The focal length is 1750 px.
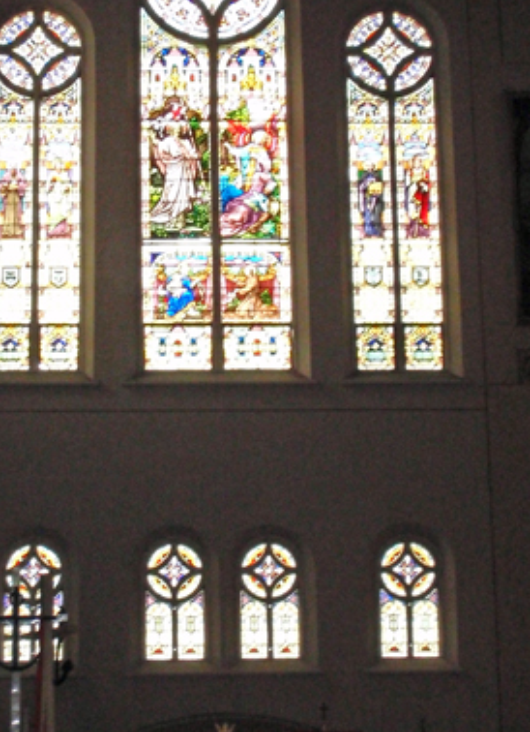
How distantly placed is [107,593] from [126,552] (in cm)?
50

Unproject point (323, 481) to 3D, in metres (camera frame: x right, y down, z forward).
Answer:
(0.66, 1.30, 19.68)

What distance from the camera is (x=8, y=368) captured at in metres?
20.0

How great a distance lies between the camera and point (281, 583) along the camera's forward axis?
19.7 metres

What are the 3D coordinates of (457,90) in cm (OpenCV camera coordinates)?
(228, -327, 2081)

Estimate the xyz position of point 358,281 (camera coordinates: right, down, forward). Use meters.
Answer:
(1.10, -0.99, 20.54)

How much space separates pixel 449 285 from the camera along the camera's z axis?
2056cm

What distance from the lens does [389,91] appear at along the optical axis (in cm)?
2107

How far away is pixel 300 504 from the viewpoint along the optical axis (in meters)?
19.6

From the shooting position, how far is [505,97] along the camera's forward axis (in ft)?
68.2

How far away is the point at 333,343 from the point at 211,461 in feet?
6.46

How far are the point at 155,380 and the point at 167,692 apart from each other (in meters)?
3.47

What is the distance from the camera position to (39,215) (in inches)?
803

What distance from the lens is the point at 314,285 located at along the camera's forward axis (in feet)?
66.1

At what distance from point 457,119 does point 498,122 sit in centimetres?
48

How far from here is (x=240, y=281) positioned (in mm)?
20478

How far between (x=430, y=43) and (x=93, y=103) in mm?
4138

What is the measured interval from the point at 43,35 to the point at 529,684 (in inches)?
370
